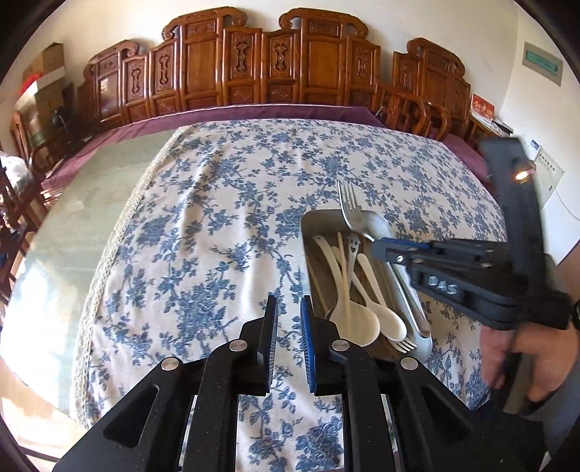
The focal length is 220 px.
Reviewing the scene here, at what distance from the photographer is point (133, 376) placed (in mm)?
183

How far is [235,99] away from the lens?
1.062m

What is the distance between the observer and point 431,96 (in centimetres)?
102.1

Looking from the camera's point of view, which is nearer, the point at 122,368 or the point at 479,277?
the point at 479,277

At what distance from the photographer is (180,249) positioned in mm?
298

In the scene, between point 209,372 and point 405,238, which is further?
point 405,238

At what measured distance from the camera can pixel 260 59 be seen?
91.6 centimetres

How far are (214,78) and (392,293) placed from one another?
136.4 cm

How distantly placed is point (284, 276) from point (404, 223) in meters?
0.238

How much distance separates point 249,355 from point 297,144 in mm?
527

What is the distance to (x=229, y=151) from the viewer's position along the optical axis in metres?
0.480

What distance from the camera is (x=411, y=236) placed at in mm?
343

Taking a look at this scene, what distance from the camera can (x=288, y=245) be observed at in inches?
12.47

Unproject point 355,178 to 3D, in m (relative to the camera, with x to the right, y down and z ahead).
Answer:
(0.135, -0.142, 0.431)

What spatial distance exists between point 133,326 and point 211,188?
27.5 centimetres

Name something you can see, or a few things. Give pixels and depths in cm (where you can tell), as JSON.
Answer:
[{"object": "glass-topped table", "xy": [73, 225]}, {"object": "smiley-face utensil", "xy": [353, 244], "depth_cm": 30.3}, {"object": "blue-and-white tablecloth", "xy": [218, 218], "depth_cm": 34.4}, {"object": "metal fork", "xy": [404, 343], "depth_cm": 21.2}, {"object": "metal tray", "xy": [425, 348], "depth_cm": 19.1}]

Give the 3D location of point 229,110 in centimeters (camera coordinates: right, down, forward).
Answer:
(-32.2, -73.0, 100.0)

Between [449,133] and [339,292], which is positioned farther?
[449,133]
